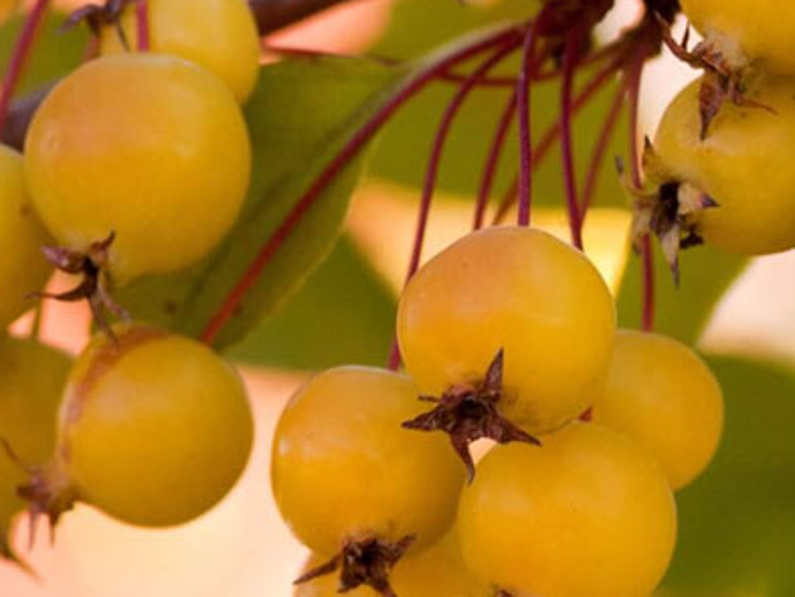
How far away does the red stem near column 332, row 173 sit from the point where this was shot? [cm] Round it. Number only.
=> 18
